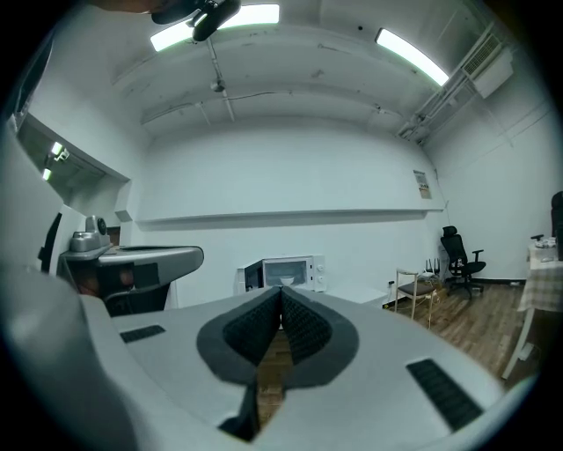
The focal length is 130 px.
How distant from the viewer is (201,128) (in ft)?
5.234

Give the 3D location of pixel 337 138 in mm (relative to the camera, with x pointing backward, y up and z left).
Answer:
(-1645, 1224, -797)

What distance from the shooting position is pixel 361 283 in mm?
1470

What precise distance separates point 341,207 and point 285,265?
3.420ft

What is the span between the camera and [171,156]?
1504mm

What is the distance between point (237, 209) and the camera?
141.8cm

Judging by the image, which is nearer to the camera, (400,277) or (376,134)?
(400,277)

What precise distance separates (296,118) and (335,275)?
224.6 cm

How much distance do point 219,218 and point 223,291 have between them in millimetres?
871

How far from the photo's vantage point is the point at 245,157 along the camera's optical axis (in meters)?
1.532

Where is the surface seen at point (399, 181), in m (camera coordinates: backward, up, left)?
(-1.586, 0.637, -1.798)

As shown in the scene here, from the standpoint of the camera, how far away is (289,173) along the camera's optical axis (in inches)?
59.73

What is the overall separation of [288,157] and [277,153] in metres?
0.142

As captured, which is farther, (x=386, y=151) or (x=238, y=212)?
(x=386, y=151)

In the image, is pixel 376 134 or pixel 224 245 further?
pixel 376 134

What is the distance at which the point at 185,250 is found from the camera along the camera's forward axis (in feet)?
0.394

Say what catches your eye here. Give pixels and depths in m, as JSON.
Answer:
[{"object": "microwave", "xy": [286, 271], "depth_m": 0.824}]

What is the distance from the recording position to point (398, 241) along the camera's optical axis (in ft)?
5.167
